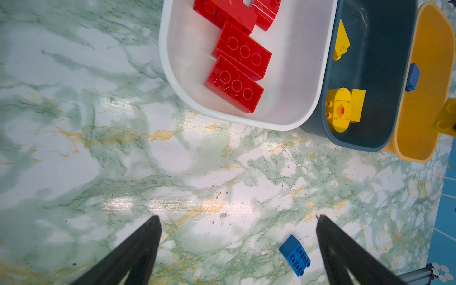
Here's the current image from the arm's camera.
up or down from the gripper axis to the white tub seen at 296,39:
up
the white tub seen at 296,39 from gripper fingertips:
22 cm
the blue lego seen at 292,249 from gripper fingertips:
22 cm
